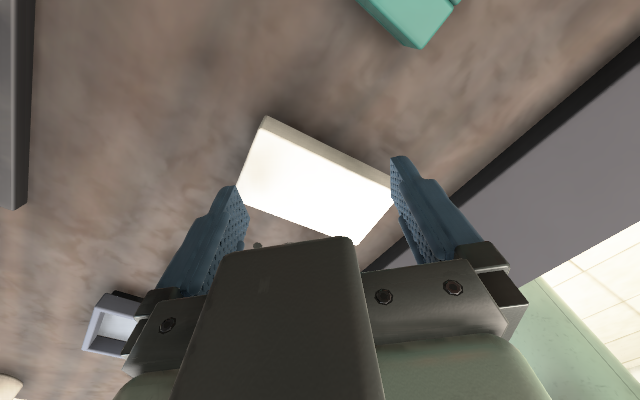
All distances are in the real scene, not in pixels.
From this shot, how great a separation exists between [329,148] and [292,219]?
0.061m

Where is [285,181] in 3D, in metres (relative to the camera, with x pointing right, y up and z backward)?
(-0.024, 0.013, -0.172)

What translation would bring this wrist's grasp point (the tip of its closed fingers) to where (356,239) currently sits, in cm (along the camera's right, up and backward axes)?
(3.4, -3.9, -4.9)

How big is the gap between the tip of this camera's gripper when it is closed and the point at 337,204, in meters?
0.033

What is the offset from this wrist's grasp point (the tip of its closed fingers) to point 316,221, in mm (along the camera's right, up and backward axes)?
(0, -23, -36)

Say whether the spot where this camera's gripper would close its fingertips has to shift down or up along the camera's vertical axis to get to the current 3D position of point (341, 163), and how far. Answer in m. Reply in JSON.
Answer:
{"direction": "up", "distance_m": 0.019}

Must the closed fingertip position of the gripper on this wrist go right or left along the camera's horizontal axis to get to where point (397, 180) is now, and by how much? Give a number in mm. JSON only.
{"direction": "right", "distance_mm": 45}

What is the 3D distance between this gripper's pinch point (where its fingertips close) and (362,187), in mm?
39

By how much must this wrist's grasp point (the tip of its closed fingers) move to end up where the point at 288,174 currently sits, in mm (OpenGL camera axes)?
(-18, 11, -11)

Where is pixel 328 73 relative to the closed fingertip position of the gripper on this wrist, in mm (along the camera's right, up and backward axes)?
(9, 75, -1)

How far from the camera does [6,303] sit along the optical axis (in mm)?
287

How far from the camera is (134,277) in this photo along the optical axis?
0.880ft

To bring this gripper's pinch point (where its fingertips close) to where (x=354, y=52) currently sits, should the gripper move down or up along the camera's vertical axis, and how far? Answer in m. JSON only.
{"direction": "up", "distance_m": 0.085}

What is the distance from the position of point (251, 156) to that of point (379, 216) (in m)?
0.105

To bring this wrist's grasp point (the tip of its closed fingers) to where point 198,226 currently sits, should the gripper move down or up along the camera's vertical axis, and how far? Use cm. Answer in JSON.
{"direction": "down", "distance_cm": 1.9}

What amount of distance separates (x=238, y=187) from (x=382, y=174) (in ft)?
0.359

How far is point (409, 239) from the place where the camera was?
12.3 cm

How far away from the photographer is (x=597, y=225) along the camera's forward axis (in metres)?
0.221

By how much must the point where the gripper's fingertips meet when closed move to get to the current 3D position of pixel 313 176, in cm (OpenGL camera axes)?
(-0.1, 1.0, -1.3)

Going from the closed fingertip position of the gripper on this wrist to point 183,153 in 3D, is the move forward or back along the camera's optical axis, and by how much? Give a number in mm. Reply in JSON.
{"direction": "forward", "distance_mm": 30}
